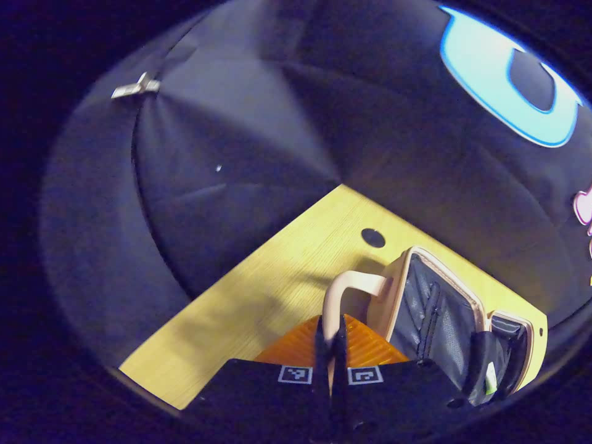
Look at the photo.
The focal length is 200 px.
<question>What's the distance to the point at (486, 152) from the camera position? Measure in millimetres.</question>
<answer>About 166 millimetres.</answer>
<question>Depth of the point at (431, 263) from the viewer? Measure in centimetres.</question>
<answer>Depth: 21.1 centimetres.</answer>
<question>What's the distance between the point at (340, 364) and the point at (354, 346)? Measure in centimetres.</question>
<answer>Around 1.7 centimetres, point to point.</answer>
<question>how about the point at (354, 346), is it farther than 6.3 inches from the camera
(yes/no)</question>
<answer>No.</answer>
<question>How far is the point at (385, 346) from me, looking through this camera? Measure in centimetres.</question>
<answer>Roughly 7.7 centimetres.</answer>
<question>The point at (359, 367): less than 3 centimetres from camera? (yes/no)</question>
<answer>No.</answer>
